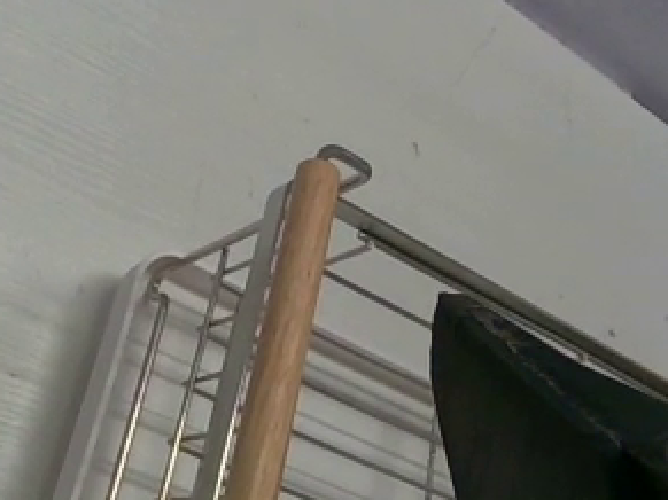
the spot at pixel 10,58 z distance from camera:
0.42 metres
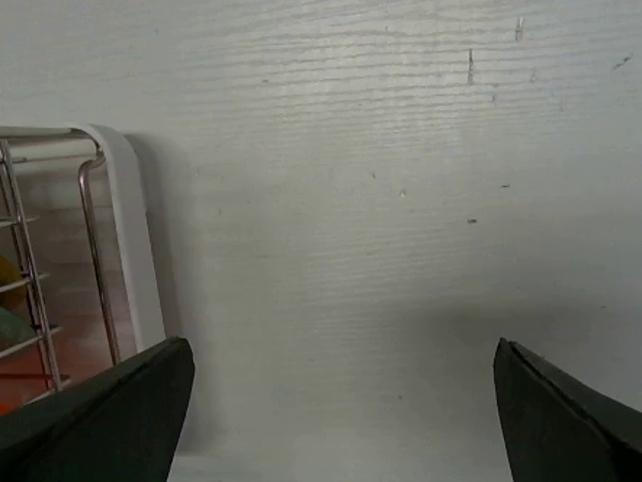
the spot at pixel 356,468 z distance from camera:
0.30 metres
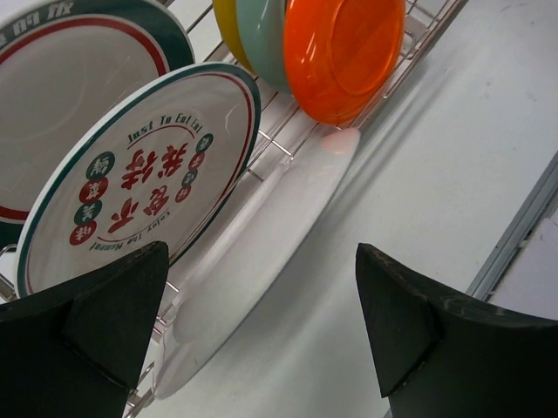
the spot at pixel 16,339 z distance from camera:
0.06 metres
